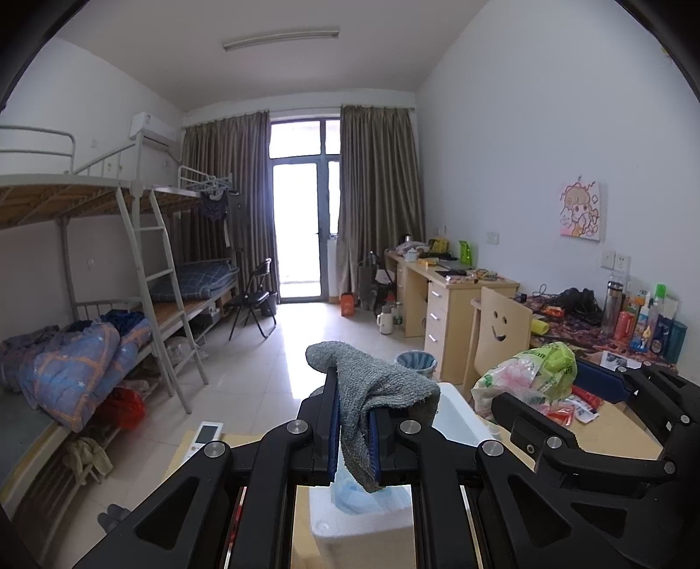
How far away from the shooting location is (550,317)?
0.918 metres

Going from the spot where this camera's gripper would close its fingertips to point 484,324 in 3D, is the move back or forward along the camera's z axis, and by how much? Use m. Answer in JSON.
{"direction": "forward", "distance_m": 0.951}

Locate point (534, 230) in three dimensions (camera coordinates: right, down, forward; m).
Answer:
(1.146, -0.468, 1.367)

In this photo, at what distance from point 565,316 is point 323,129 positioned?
141.37 inches

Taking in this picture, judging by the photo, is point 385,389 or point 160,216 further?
point 160,216

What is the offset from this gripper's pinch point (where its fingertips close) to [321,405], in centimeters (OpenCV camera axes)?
(-1.0, 0.0, -4.1)

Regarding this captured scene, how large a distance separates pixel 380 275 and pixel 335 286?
88.1 cm

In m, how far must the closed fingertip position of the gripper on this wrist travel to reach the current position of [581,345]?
0.964

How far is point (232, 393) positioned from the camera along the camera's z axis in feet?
5.571

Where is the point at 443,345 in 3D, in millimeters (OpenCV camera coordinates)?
(595, 261, 1677)

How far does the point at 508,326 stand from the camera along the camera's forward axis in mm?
885

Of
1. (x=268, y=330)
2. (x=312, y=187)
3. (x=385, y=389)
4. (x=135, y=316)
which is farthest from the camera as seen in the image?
(x=312, y=187)

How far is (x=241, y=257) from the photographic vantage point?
10.808ft

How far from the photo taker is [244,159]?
3.009m

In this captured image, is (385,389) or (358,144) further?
(358,144)

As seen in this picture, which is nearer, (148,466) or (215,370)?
(148,466)

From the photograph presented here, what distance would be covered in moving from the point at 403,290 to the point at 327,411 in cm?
256.4

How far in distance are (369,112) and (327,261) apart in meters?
2.201

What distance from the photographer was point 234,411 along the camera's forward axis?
150.8 centimetres

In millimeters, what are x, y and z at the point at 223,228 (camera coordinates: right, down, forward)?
(-1660, -984, 3106)

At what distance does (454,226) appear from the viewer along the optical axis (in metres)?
2.530

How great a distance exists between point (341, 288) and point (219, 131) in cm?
286.9

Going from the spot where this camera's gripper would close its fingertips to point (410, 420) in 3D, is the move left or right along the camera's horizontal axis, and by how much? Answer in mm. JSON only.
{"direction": "right", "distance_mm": 19}

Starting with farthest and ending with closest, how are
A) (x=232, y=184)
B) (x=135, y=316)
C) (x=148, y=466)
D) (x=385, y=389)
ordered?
(x=232, y=184)
(x=135, y=316)
(x=148, y=466)
(x=385, y=389)

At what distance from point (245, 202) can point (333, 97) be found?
6.320 ft

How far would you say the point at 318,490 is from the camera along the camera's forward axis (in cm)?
17.2

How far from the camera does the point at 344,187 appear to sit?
127.95 inches
